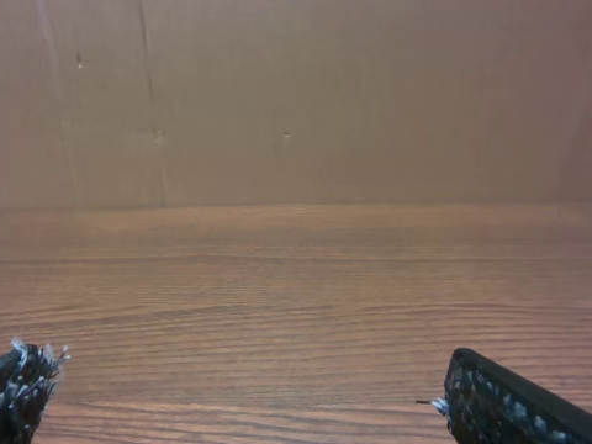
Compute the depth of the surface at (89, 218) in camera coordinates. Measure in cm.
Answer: 58 centimeters
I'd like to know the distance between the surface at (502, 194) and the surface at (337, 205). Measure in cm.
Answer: 25 centimeters
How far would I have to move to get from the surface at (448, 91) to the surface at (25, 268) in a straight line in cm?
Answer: 60 centimeters
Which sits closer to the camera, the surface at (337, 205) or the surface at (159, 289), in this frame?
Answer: The surface at (159, 289)
